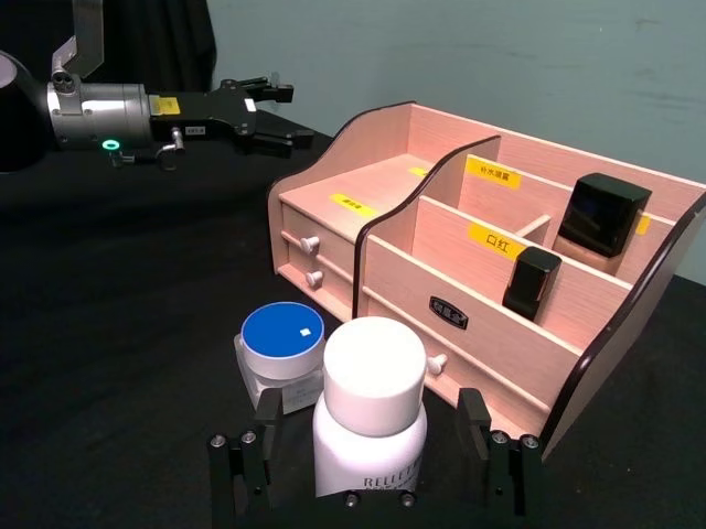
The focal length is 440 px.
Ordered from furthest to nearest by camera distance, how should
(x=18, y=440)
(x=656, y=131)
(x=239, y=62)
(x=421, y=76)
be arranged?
(x=239, y=62), (x=421, y=76), (x=656, y=131), (x=18, y=440)

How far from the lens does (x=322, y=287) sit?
0.397 m

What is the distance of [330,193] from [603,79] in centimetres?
30.8

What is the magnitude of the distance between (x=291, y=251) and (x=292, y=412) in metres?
0.163

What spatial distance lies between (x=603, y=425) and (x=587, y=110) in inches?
13.09

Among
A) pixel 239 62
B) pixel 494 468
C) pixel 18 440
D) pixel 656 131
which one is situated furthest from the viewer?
pixel 239 62

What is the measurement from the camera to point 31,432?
0.279 metres

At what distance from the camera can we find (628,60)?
0.419 m

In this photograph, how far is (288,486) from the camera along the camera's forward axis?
0.260 m

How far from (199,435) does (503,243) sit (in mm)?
240

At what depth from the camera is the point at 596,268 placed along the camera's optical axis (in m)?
0.277

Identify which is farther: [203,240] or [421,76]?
[421,76]

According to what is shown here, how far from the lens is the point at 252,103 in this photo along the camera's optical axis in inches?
16.90

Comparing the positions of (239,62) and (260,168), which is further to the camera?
(239,62)

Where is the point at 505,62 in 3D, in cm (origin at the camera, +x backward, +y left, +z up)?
(-50.7, -18.3, 23.8)

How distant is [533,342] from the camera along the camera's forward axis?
241 mm

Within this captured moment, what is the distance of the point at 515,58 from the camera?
49.6 centimetres

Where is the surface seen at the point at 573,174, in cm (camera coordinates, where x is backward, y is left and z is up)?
(-35.6, -18.4, 7.4)

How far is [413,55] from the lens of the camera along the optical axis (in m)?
0.597

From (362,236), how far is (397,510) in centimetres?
22.8

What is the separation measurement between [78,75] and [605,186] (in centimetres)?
39.1

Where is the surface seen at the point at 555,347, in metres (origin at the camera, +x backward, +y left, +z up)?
(-0.231, -0.110, -0.044)

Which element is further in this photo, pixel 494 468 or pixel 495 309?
pixel 495 309
